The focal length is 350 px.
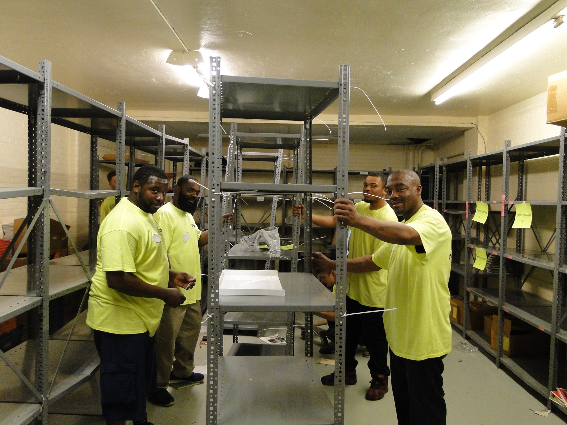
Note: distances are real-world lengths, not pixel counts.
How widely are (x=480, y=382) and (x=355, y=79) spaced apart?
3069 millimetres

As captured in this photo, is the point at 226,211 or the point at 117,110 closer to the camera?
the point at 117,110

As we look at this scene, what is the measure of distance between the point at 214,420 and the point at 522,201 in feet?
10.4

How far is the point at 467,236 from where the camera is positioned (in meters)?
4.11

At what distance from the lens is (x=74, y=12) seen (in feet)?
7.98

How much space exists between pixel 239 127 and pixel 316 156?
1696mm

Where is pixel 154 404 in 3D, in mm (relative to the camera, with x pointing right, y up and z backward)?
(-965, -1440, -2600)

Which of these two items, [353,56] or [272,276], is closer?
[272,276]

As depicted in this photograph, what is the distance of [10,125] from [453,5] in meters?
4.25

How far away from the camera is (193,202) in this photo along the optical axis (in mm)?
2732

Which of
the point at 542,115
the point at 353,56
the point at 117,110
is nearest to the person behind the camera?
the point at 117,110

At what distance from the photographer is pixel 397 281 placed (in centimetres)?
185

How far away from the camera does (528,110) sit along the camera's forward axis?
390 centimetres

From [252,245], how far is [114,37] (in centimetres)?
218

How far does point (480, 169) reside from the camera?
4621 millimetres

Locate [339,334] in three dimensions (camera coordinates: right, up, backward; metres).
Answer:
(0.24, -0.51, -1.45)

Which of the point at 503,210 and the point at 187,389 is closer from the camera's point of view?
the point at 187,389

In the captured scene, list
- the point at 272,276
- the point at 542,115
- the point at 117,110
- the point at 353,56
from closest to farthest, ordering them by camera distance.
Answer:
the point at 272,276 < the point at 117,110 < the point at 353,56 < the point at 542,115

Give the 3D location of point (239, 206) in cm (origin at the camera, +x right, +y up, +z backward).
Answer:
(-52, 7, -414)

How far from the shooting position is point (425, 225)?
1671mm

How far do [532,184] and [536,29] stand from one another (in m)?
2.09

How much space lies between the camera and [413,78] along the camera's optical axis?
11.4ft

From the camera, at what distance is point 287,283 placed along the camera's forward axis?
5.97ft
